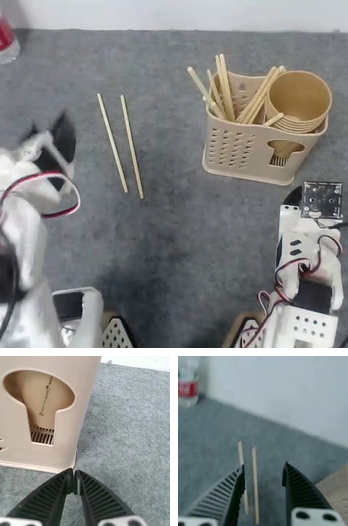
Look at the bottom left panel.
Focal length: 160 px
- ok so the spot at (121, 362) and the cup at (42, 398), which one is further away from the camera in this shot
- the spot at (121, 362)
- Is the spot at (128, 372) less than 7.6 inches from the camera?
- no
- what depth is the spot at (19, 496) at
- about 159 millimetres
